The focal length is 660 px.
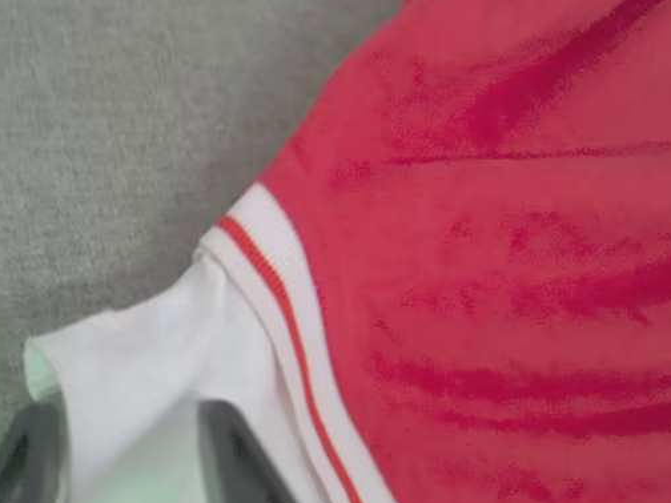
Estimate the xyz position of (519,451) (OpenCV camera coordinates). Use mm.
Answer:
(47, 53, 188)

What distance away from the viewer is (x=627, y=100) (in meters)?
0.241

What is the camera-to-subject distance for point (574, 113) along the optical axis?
230 mm

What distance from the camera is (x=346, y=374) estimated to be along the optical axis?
161 mm

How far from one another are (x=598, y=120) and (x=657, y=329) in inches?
2.56

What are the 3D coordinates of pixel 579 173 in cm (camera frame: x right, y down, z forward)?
(6.5, -2.1, 21.2)

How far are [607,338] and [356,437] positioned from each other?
88 millimetres

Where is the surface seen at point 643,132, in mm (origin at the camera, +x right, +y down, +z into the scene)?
(92, -36, 243)

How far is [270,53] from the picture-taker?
0.221 m

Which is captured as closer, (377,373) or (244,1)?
(377,373)

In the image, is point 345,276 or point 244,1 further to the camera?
point 244,1

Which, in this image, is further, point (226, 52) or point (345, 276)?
point (226, 52)

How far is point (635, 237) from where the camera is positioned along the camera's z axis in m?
0.218

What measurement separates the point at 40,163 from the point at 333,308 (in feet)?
0.275

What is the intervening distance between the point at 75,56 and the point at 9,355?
0.298 ft

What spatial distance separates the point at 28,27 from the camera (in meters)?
0.178

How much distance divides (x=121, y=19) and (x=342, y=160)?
3.19 inches

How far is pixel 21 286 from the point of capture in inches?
5.80

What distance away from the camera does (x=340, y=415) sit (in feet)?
0.513

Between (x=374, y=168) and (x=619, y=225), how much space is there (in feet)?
0.247

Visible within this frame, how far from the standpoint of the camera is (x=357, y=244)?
0.173 meters
